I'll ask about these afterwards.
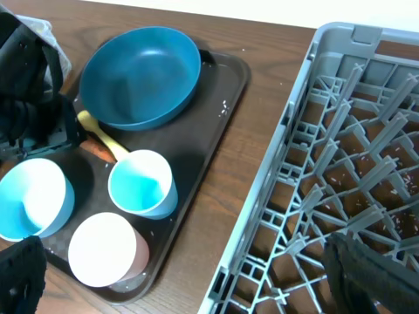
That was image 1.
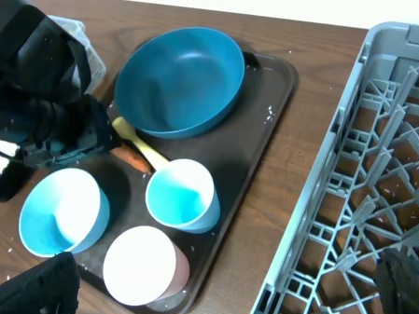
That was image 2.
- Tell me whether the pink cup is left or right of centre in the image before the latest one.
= left
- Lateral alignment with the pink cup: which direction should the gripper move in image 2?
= left
